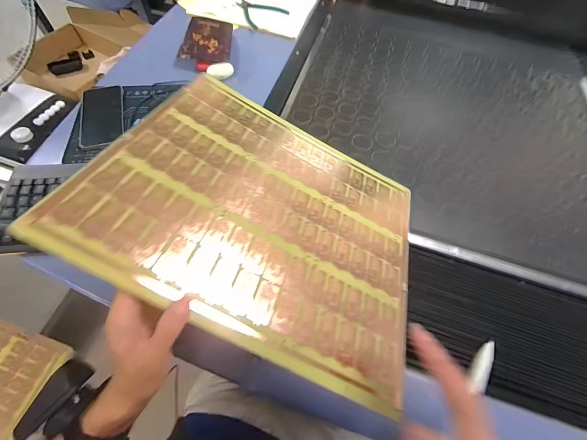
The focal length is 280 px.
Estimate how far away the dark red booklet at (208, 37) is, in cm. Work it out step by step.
Opposite edges: (179, 48), (230, 58)
Physical size parallel to the image plane ≈ 13.0 cm
Size in the image = √((230 − 179)² + (58 − 48)²) = 52 px
Depth = focal length × physical size / size in the image = 280 × 13.0 / 52 = 70.0 cm
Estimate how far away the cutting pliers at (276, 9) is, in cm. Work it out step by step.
Opposite edges: (236, 3), (289, 14)
Physical size parallel to the image plane ≈ 15.0 cm
Size in the image = √((289 − 236)² + (14 − 3)²) = 54 px
Depth = focal length × physical size / size in the image = 280 × 15.0 / 54 = 77.8 cm
